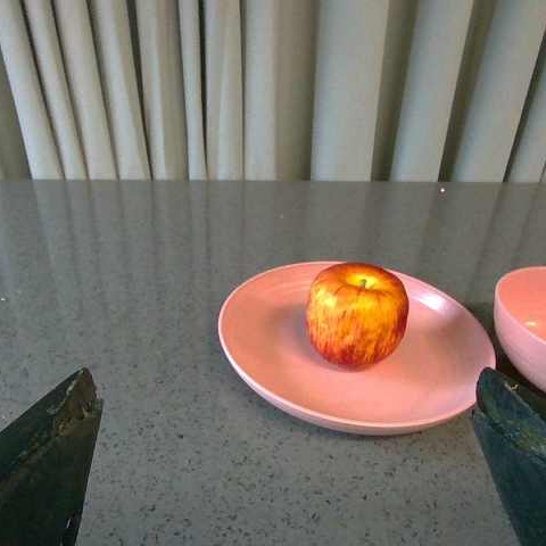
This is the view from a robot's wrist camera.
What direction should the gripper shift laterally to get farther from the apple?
Left.
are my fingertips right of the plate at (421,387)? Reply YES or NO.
NO.
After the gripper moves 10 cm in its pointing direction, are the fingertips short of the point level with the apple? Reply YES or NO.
YES.
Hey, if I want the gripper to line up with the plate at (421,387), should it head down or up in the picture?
Down.
